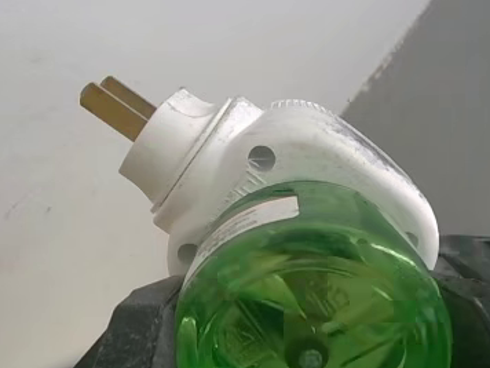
* **the small white cap span:** 2 cm
* **the small white cap at pixel (153, 163) distance from the translucent green bottle at pixel (314, 338):** 5 cm
* **the small white cap physical width:** 1 cm
